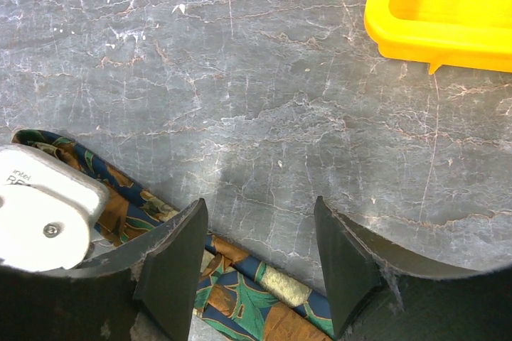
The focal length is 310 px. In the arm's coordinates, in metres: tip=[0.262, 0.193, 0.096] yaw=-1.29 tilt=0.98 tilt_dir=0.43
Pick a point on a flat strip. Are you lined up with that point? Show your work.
Flat strip: at (248, 291)
Going straight down, the gripper lands at: (286, 201)
Gap right in the picture ≈ -0.028 m
Gap up in the picture ≈ -0.067 m
Picture right, in the arm's axes = (cos(yaw), sin(yaw)) = (cos(-1.29), sin(-1.29)) = (0.277, -0.961)
Picture up, in the arm's axes = (-sin(yaw), cos(yaw)) = (0.961, 0.277)
Move = gap right · picture right + gap up · picture up = -0.028 · (0.277, -0.961) + (-0.067) · (0.961, 0.277) = (-0.072, 0.008) m
Goal = tip + move = (0.262, 0.193) + (-0.072, 0.008) = (0.190, 0.201) m
Distance to move = √((-0.072)² + 0.008²) = 0.072 m
Lined up (within 0.02 m)? 0.072 ≥ 0.02, so no
